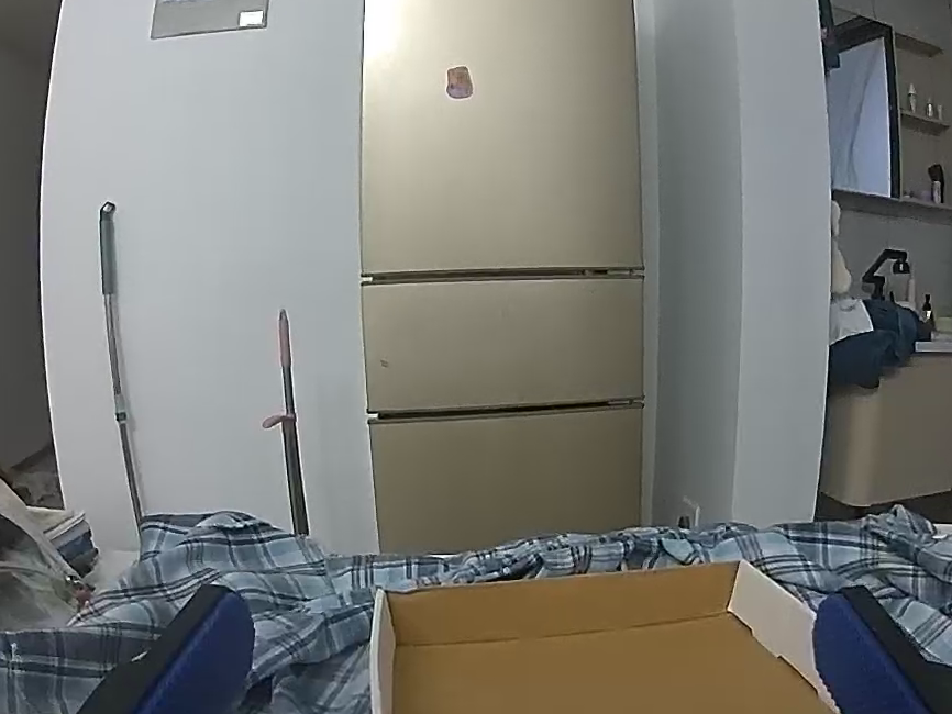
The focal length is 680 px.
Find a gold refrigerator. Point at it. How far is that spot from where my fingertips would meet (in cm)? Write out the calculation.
Where the fingertips would meet: at (534, 570), depth ≈ 13.1 cm
Gold refrigerator: at (501, 81), depth ≈ 113.5 cm
Forward = object depth − fingertip depth = 113.5 − 13.1 = 100.4 cm
Right of the fingertips ≈ -6.1 cm
Down from the fingertips ≈ -60.3 cm
Distance = √(forward² + right² + down²) = √(100.4² + (-6.1)² + (-60.3)²) = 117.3 cm
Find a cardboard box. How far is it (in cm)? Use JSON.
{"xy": [568, 706], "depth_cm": 33.4}
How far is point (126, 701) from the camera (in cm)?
7.0
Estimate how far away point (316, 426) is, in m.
1.66
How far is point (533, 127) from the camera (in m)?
1.16
